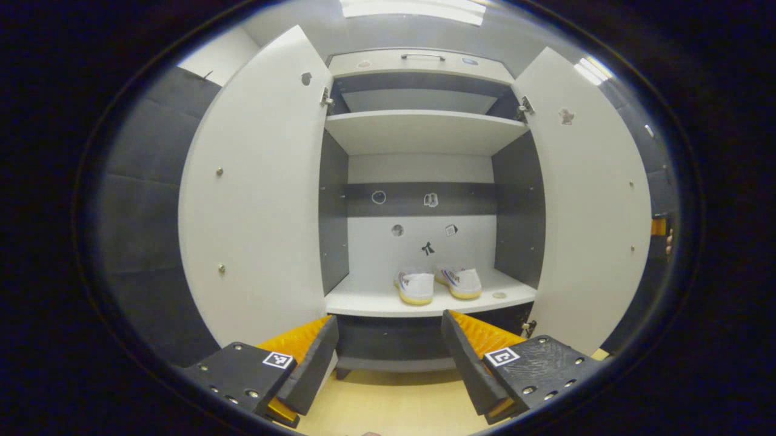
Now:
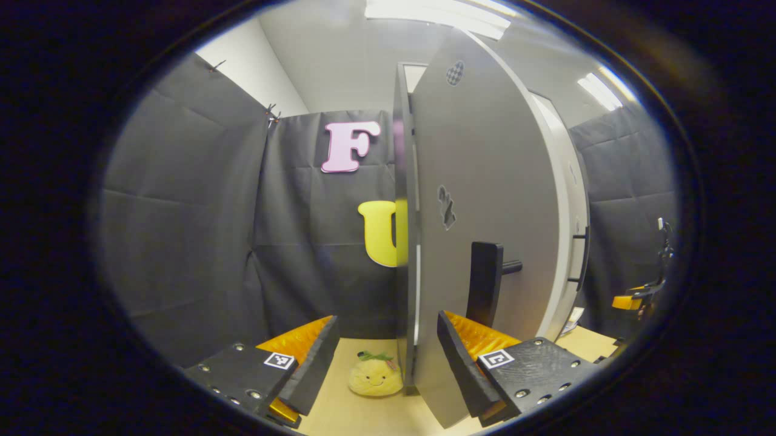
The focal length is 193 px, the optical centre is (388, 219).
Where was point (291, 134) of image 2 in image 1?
hidden
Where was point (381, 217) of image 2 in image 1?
hidden
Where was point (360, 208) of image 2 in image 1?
hidden
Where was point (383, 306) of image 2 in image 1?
hidden
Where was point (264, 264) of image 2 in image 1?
hidden
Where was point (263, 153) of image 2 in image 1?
hidden
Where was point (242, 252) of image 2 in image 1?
hidden
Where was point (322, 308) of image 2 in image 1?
hidden
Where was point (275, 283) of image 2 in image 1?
hidden
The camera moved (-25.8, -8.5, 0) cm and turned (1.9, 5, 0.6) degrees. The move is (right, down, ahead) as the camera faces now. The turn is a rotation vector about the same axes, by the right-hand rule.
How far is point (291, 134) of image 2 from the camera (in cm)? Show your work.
Same point in image 1: hidden, so can't triangulate
Depth ≈ 90.9 cm
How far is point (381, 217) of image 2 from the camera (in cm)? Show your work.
Same point in image 1: hidden, so can't triangulate
Depth ≈ 87.3 cm
